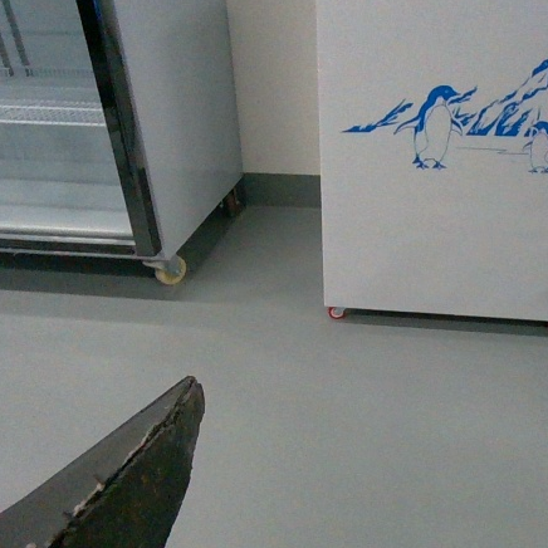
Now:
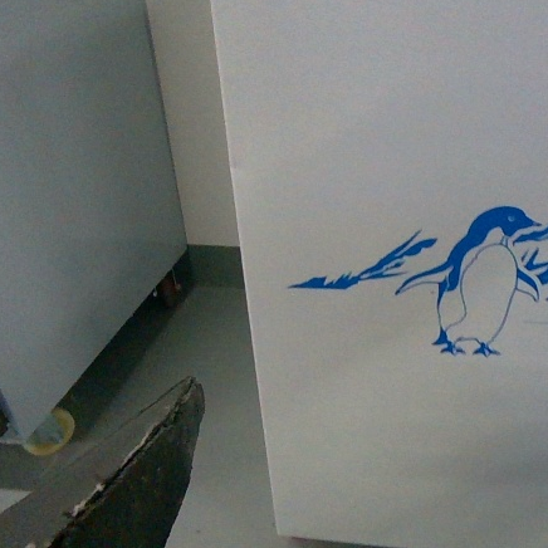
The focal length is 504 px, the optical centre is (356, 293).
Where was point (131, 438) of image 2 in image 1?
on the gripper
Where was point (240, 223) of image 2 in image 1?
moved
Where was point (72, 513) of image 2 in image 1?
on the gripper
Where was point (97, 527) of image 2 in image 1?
on the gripper
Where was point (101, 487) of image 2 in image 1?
on the gripper
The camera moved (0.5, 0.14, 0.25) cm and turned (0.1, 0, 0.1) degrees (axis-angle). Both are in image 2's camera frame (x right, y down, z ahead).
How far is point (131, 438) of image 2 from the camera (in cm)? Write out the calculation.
In image 1: it moves with the camera, so can't triangulate
Depth: about 7.8 cm
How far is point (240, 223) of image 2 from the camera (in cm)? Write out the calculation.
In image 1: it moved, so can't triangulate
Depth: about 36.0 cm
